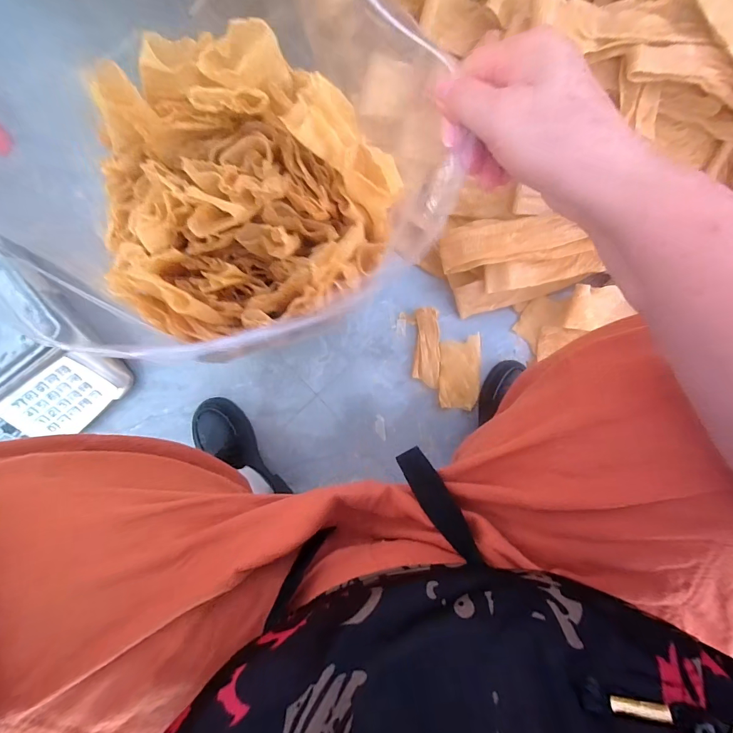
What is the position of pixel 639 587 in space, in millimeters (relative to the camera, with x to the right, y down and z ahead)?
(193, 156, 263)

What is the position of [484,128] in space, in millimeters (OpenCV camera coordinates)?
(64, -128, 201)

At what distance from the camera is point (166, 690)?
0.267 metres

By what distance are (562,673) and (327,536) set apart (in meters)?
0.254

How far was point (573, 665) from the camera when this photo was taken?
165mm

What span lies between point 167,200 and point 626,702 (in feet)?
1.495

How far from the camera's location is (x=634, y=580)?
26.5 cm

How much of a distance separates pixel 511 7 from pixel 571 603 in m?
0.717

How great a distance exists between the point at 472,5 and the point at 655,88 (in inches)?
11.72

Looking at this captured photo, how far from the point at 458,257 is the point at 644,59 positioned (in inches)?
14.57

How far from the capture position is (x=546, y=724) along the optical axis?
154 millimetres

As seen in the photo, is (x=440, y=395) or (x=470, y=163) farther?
(x=440, y=395)

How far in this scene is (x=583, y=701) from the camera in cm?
15.3

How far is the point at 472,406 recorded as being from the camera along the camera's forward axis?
67.9cm

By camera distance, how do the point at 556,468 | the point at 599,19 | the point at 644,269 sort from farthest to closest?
1. the point at 599,19
2. the point at 556,468
3. the point at 644,269

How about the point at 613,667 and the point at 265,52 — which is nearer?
the point at 613,667

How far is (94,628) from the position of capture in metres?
0.250

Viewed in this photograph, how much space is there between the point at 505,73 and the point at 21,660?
17.22 inches

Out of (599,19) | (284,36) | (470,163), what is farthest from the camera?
(284,36)

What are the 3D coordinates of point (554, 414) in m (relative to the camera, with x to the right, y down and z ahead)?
(0.156, 0.040, 0.311)

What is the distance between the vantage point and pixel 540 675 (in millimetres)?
165

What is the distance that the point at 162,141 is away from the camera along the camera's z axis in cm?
33.3

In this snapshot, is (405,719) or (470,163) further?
(470,163)
